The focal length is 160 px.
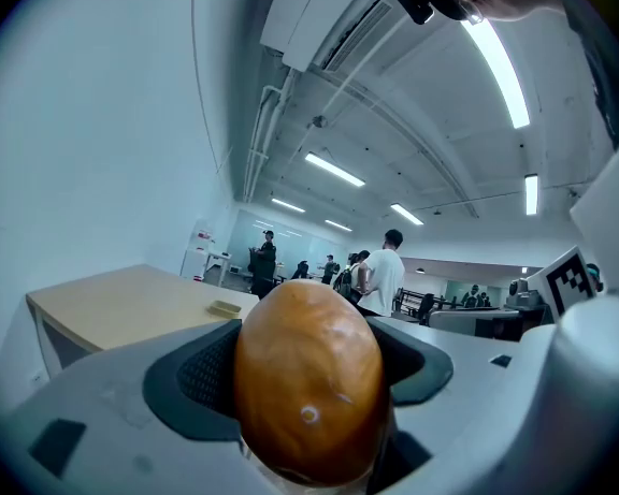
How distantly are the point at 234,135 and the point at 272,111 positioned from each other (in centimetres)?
92.6

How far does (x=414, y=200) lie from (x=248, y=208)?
16.350 ft

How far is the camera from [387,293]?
1.39 m

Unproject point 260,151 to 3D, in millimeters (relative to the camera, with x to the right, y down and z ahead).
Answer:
(-790, -1577, 2342)

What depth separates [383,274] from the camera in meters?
1.42

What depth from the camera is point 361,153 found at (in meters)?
2.87

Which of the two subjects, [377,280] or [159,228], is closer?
[159,228]

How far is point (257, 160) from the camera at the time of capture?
8.692 feet

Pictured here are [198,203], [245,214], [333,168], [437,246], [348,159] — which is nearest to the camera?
[198,203]

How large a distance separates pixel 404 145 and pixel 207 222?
133.89 inches

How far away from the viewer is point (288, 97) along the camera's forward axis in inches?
59.11

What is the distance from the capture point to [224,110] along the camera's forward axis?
1.24 metres

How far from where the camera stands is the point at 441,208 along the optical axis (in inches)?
143.96

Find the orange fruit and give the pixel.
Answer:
(310, 381)

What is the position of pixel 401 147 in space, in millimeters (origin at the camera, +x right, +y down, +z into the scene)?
(1631, -1730, 2362)

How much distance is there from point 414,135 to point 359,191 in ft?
8.86

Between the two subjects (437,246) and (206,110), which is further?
(437,246)

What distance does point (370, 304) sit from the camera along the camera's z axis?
55.59 inches
